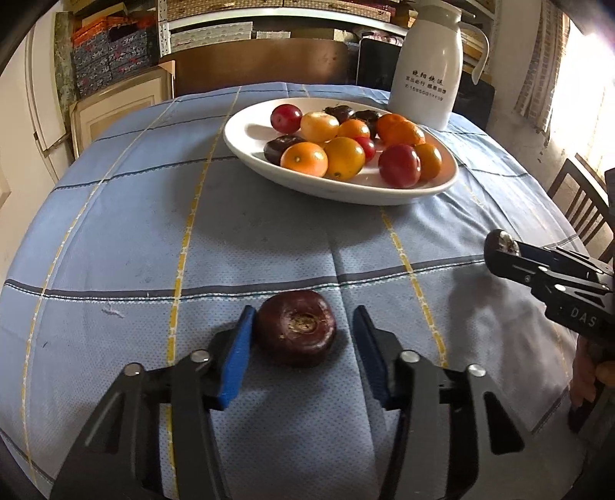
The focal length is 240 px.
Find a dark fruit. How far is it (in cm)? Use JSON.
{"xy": [295, 323], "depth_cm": 11.0}
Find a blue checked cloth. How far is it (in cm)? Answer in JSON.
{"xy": [120, 249], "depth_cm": 15.0}
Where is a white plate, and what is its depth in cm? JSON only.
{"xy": [248, 129], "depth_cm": 24.8}
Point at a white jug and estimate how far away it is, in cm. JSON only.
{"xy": [428, 72], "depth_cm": 29.5}
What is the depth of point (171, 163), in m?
0.230
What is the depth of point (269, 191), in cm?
20.1
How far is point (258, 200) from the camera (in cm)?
19.2
